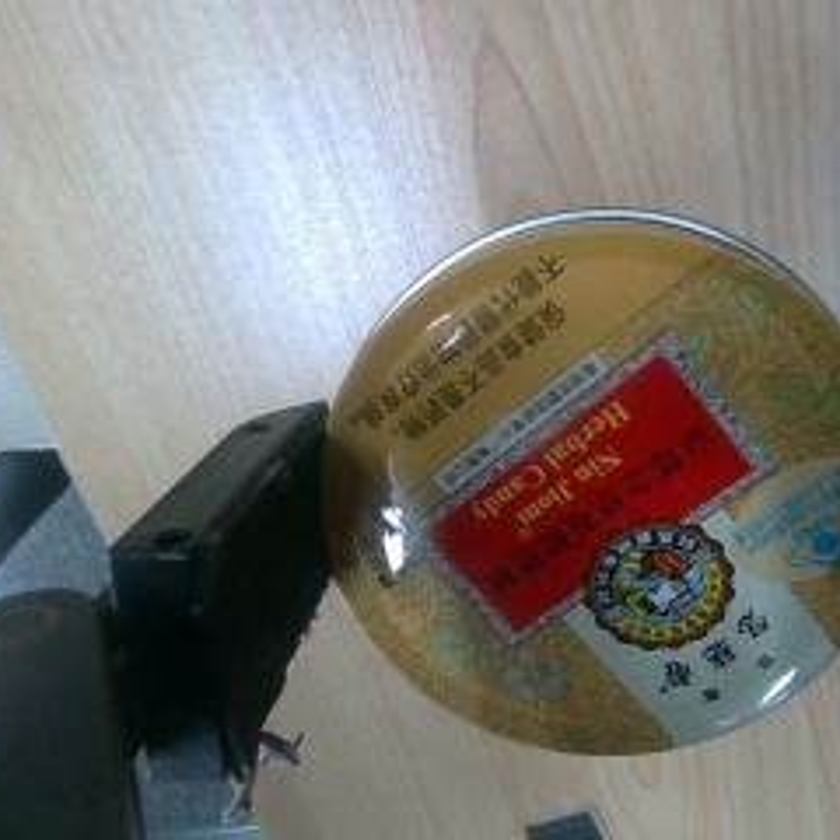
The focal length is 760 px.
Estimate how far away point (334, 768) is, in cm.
22.5
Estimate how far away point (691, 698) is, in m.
0.090
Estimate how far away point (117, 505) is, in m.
0.192
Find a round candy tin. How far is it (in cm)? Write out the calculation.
Pixel: (610, 456)
Edge pixels: (612, 211), (612, 754)
Span in the image = 754 - 211 = 543 px
Real span ≈ 6.3 cm
Depth = focal length · real span / span in the image = 760 · 6.3 / 543 = 8.8 cm
